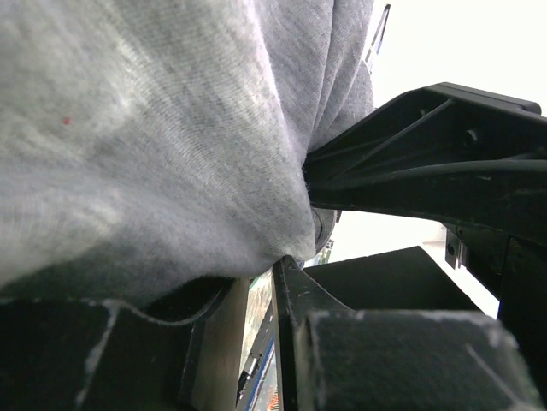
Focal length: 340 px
Give me the depth of the garment located at [171, 129].
7.4cm
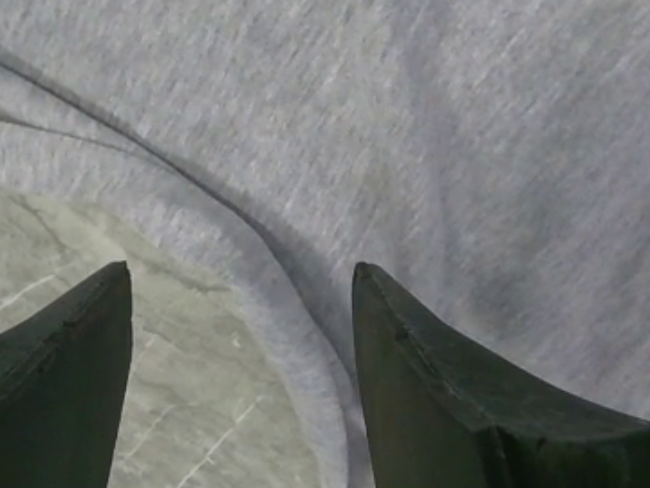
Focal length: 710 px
Give me the depth of the garment located at [432, 15].
19.7cm
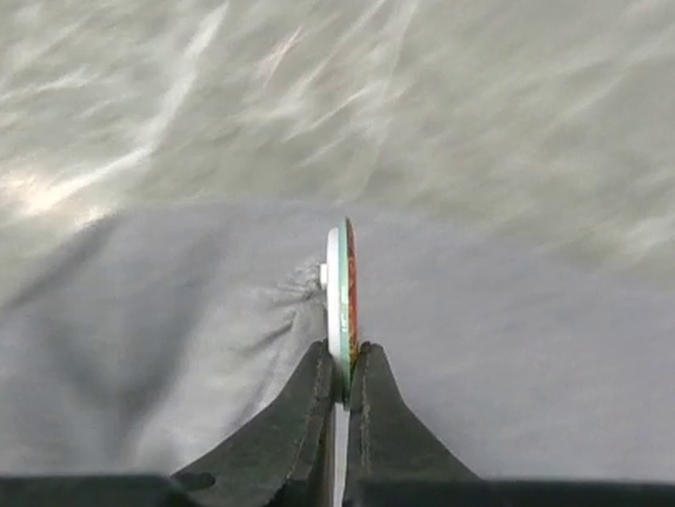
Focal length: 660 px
Give me the depth of the spot at pixel [149, 427].
33.0cm
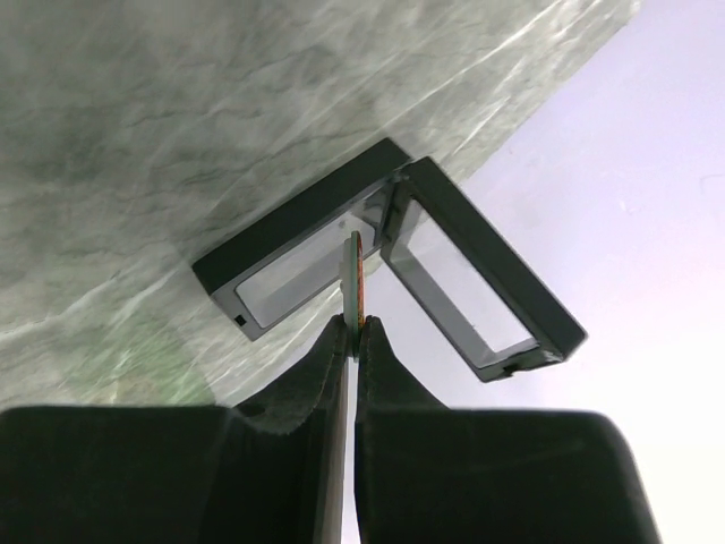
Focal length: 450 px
Give me the depth of the spot at pixel [525, 185].
28.1cm
